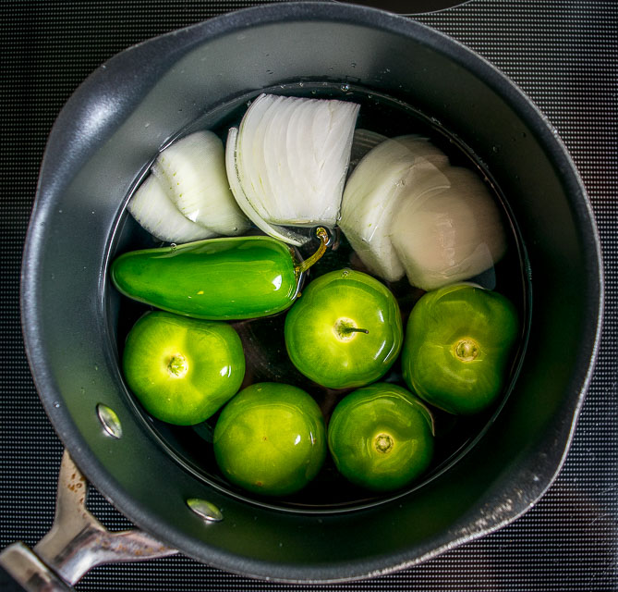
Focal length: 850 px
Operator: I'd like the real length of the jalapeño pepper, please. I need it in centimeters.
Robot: 8.6 centimeters
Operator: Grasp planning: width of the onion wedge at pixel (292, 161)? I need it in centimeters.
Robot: 5.0 centimeters
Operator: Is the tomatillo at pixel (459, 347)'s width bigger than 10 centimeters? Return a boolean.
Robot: False
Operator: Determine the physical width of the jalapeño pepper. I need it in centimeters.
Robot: 3.2 centimeters
